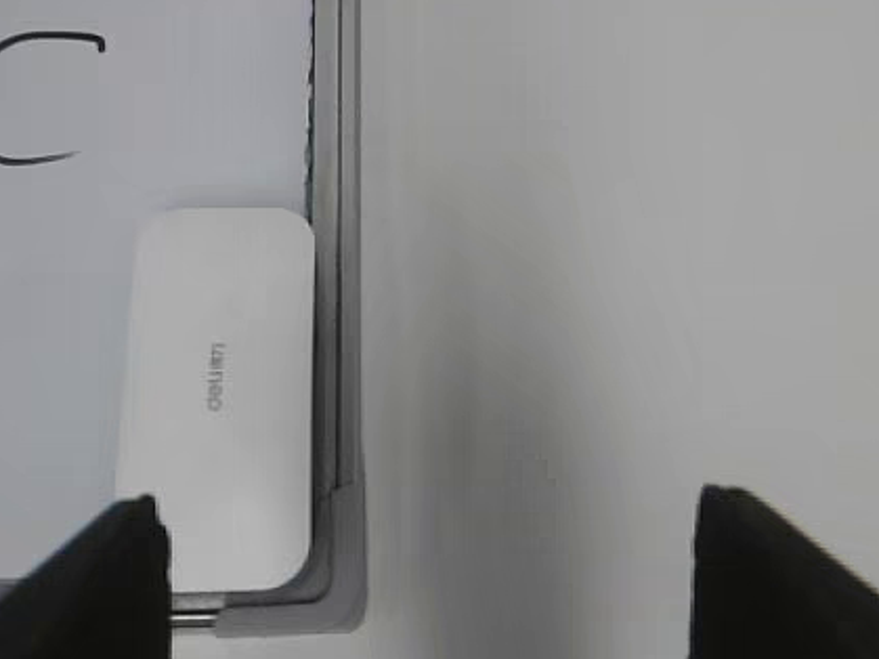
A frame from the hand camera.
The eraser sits 23.0 cm from the gripper's fingertips.
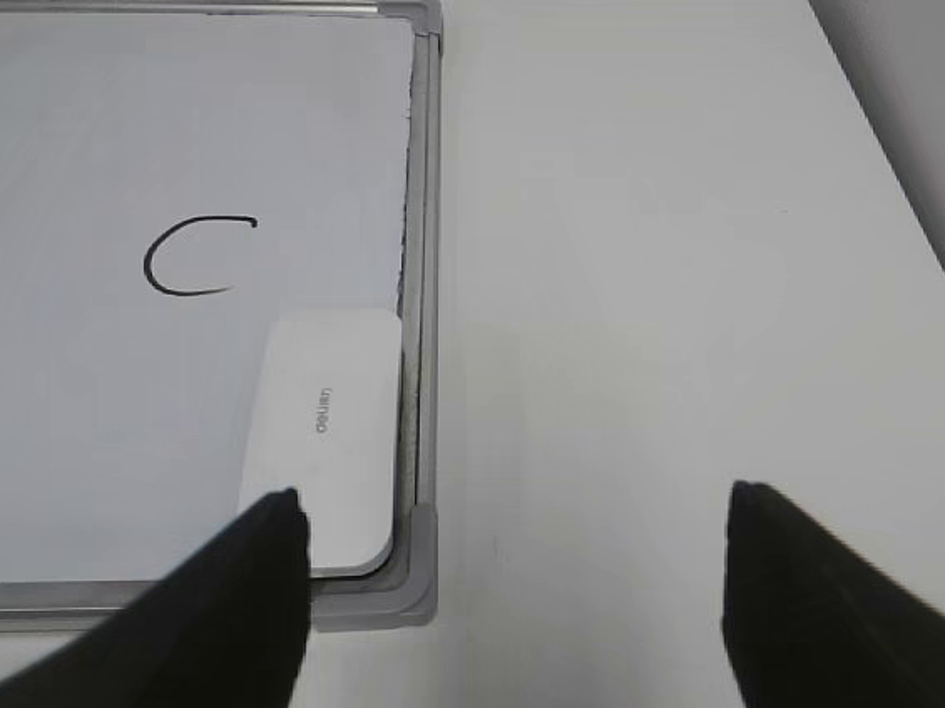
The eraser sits 25.1 cm from the gripper's fingertips.
